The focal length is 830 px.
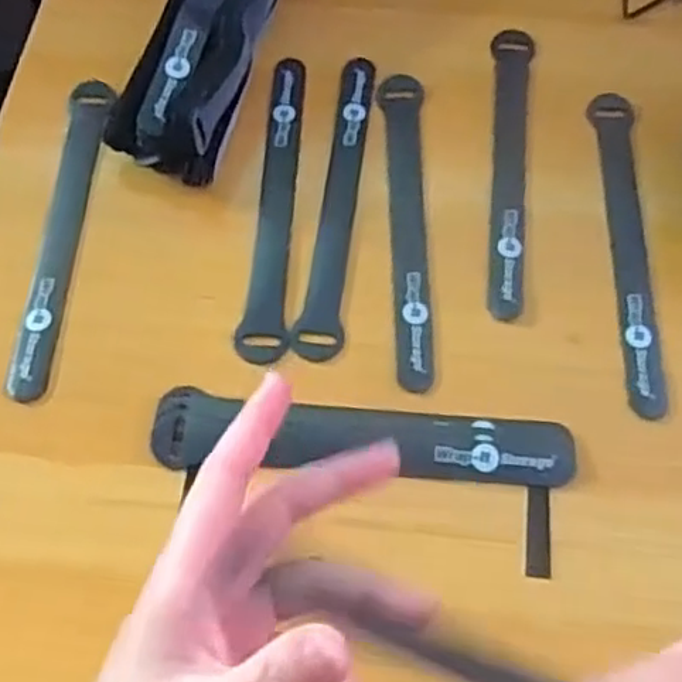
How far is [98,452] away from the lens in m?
0.434

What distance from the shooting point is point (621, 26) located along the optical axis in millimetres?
532

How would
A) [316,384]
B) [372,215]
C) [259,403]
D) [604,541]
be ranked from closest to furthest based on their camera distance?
[259,403]
[604,541]
[316,384]
[372,215]

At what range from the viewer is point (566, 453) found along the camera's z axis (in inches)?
15.69

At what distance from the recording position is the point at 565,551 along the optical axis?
1.261 ft

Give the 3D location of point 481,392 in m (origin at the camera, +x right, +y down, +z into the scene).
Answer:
(0.071, 0.026, 0.417)

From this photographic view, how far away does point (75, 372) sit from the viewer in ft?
1.437

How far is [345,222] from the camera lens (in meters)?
0.467

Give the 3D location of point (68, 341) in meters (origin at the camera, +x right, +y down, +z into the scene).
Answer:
(-0.141, 0.000, 0.442)

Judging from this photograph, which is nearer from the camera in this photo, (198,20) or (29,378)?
(29,378)

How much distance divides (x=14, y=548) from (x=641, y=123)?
0.418m

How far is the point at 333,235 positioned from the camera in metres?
0.463

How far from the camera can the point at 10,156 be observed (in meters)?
0.487

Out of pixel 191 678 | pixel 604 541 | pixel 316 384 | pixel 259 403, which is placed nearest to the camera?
pixel 191 678

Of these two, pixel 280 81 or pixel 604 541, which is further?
pixel 280 81

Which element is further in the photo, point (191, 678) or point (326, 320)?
point (326, 320)

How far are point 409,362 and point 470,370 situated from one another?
0.102 ft

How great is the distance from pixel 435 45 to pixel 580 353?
0.234m

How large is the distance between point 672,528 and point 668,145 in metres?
0.230

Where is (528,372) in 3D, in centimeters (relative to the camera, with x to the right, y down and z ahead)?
(9.6, 1.6, 42.2)

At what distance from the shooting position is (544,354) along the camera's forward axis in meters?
0.427

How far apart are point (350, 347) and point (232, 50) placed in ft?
0.639

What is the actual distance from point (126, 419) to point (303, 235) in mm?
136
